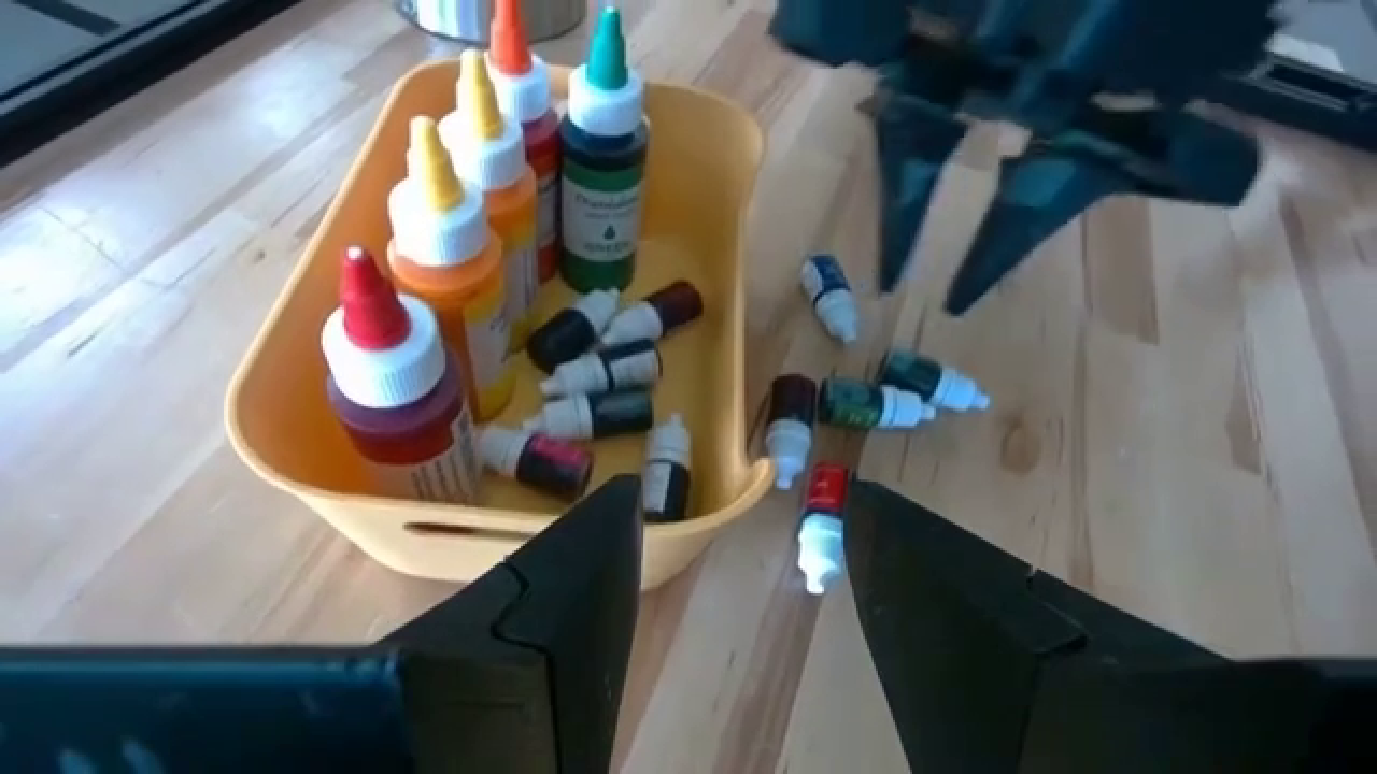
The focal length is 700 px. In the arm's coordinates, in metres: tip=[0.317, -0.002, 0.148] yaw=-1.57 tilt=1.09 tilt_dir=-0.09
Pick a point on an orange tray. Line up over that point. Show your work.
Orange tray: pixel (713, 194)
Where the gripper would land: (647, 757)
Offset right in the image ≈ 0.012 m
Offset up in the image ≈ 0.218 m
Image right, in the arm's axes = (cos(yaw), sin(yaw)) = (cos(-1.57), sin(-1.57)) = (0.001, -1.000)
Image up, in the arm's axes = (-sin(yaw), cos(yaw)) = (1.000, 0.001)
Move = offset right × image right + offset up × image up = 0.012 × (0.001, -1.000) + 0.218 × (1.000, 0.001) = (0.218, -0.012) m
Goal = tip + move = (0.317, -0.002) + (0.218, -0.012) = (0.535, -0.014) m
Length of the move = √(0.218² + (-0.012)²) = 0.218 m
Lined up already (within 0.02 m)? 0.218 ≥ 0.02, so no
